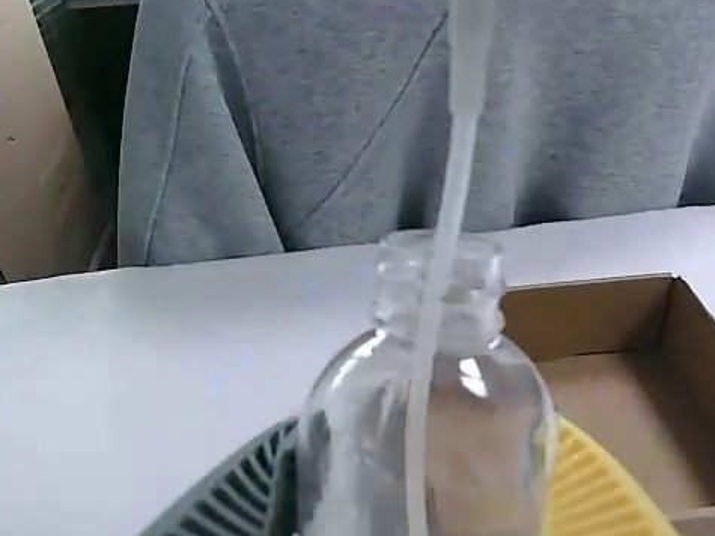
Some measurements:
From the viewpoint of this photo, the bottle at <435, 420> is 101 millimeters away.
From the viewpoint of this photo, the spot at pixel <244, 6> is 495 millimeters away.
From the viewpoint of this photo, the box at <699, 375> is 391 millimeters away.
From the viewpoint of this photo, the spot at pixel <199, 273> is 538 millimeters away.
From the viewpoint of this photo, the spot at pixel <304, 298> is 490 millimeters away.
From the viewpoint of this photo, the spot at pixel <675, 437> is 380 millimeters away.
